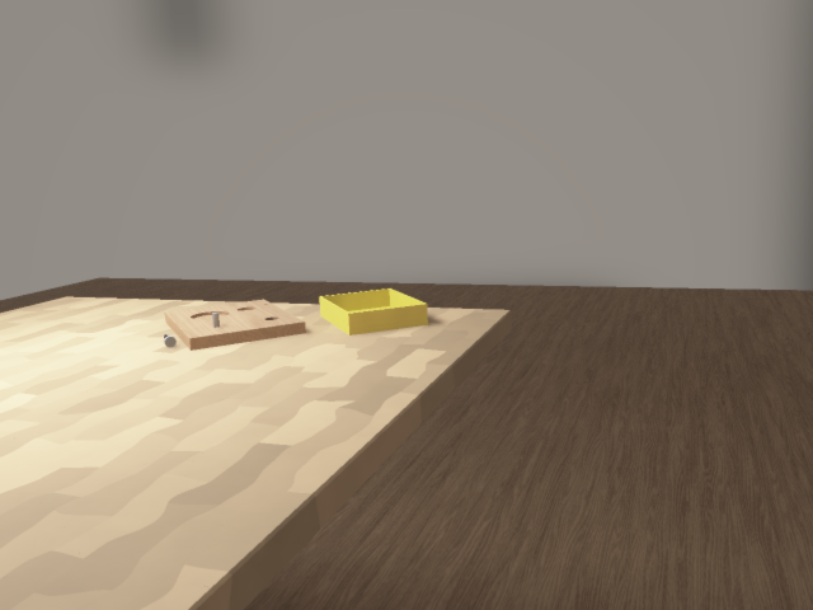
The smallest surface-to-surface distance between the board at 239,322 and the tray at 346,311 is 4.6 cm.
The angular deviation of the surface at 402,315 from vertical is 0 deg.
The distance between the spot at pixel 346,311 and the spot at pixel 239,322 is 14.9 cm.
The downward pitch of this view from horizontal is 11 deg.
